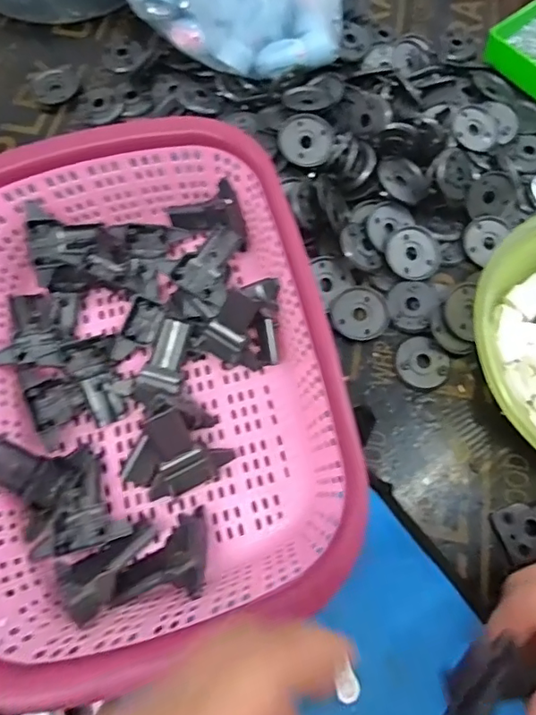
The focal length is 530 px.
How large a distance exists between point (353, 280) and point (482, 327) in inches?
4.48

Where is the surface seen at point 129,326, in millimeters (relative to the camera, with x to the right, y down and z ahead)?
(-95, -24, 378)

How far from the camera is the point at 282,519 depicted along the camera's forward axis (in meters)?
0.354

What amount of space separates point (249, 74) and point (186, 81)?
0.222 feet

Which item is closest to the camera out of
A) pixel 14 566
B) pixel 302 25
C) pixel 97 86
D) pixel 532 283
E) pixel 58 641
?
pixel 58 641

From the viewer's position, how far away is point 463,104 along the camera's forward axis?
41.6 centimetres

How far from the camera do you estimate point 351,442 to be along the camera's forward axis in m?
0.284

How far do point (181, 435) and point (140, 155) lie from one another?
189 millimetres

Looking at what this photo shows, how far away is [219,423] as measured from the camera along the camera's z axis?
0.373 m

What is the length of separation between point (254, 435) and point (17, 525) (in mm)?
147

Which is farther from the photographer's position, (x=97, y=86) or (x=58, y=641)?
(x=97, y=86)

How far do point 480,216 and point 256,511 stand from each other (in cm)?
28.0

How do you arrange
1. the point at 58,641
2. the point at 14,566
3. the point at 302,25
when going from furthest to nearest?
the point at 302,25 → the point at 14,566 → the point at 58,641

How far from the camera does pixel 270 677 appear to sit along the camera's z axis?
0.166 m

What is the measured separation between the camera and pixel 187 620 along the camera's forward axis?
28.7 centimetres

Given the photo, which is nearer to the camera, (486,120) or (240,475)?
(240,475)

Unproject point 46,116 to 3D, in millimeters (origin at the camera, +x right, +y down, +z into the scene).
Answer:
(-202, -221, 477)

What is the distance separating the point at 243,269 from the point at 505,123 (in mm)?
256

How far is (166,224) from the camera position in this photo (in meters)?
0.403

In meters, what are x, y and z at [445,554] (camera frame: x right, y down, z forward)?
(0.116, 0.125, 0.354)

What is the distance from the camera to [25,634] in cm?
30.5

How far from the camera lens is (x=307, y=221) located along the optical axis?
15.54 inches

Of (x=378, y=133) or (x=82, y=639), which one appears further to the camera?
(x=378, y=133)
